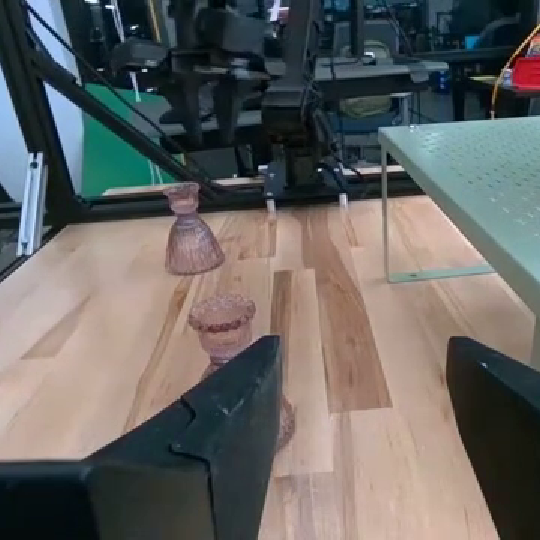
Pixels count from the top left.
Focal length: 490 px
Is the amber candle stick holder seen at (222, 314) left or right of the robot hand?
Answer:
left
How much more must the gripper move forward for its fingers to be level with the amber candle stick holder seen at (222, 314)?
Answer:
about 16.1 cm
